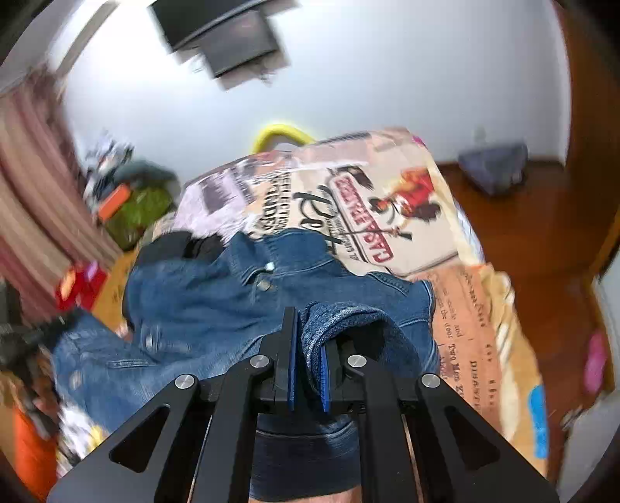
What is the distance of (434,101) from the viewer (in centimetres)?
99.6

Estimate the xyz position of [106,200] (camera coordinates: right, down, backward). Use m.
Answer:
(-1.311, -0.372, -1.166)

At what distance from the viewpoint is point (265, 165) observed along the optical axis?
2.292 feet

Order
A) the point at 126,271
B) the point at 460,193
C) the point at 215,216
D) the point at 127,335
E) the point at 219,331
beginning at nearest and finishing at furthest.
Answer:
the point at 219,331 → the point at 127,335 → the point at 215,216 → the point at 126,271 → the point at 460,193

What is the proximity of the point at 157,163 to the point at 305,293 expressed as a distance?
180.5 centimetres

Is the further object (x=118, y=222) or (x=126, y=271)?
(x=118, y=222)

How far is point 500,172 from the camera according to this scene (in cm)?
88.4

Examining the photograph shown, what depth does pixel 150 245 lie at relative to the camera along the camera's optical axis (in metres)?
0.547

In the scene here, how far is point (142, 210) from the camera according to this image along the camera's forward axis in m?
1.422

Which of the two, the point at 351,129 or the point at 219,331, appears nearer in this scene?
the point at 219,331

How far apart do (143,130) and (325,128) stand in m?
1.323

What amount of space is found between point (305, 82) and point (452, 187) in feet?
3.398

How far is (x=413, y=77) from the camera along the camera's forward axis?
919mm

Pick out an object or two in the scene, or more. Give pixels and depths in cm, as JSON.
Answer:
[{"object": "printed newspaper-pattern bedspread", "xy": [387, 201], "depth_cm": 49.9}, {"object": "blue denim jacket", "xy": [217, 309], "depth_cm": 34.8}]

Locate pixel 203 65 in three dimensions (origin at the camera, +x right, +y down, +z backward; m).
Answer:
(-0.582, -1.122, -0.977)

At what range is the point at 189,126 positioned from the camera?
4.249ft

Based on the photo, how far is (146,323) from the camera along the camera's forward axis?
1.158 feet

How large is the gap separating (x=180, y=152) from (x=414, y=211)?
162.6 cm
